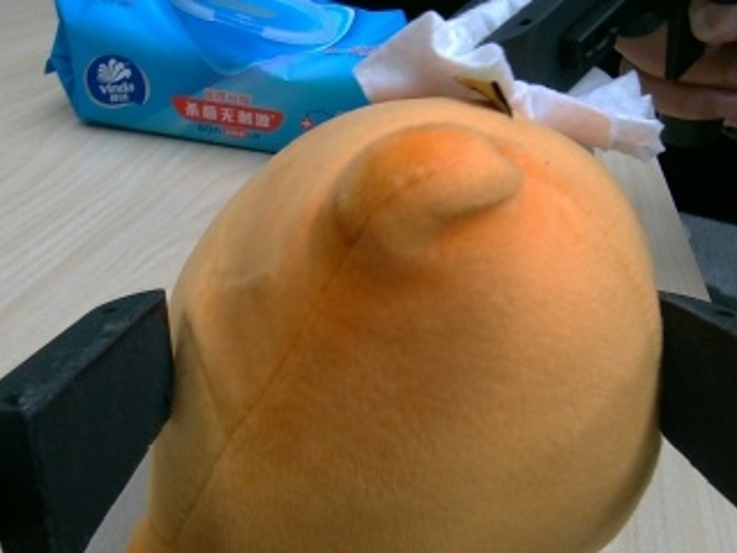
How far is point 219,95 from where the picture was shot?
0.884 ft

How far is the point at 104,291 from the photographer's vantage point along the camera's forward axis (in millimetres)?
199

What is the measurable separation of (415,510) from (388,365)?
0.019 metres

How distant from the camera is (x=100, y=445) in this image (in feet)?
0.213

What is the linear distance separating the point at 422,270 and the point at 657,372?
4.7cm

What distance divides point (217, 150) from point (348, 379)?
10.05 inches

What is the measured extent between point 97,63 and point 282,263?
0.846ft

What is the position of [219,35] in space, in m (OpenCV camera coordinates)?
(-0.079, -0.128, 0.264)

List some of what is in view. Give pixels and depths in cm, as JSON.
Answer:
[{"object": "wipe", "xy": [470, 63], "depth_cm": 10.4}, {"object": "pack", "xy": [217, 70], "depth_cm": 26.2}]

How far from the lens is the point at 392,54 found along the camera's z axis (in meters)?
0.113

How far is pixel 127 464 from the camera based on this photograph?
7.2cm

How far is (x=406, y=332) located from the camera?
0.067 meters

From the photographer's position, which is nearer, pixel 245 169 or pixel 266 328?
pixel 266 328

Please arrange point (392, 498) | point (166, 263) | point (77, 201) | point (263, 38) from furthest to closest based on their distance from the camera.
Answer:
point (263, 38) → point (77, 201) → point (166, 263) → point (392, 498)

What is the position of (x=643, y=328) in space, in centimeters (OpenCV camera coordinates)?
(4.3, 0.8, 7.9)

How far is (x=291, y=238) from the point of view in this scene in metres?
0.073

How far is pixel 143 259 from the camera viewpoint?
0.708 ft

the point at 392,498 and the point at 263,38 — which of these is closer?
the point at 392,498
